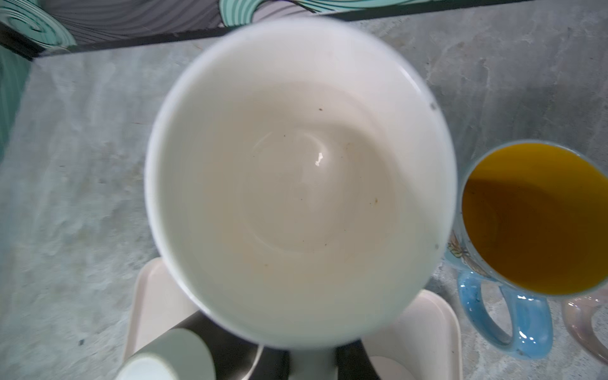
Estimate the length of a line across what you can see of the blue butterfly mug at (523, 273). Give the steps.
Real size ≈ 12.8 cm
Endpoints: (506, 353), (553, 143)
Apparent size = √((553 − 506)² + (353 − 143)²) = 215 px
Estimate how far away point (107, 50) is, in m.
0.397
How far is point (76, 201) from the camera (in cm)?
34.4
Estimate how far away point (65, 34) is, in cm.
42.3
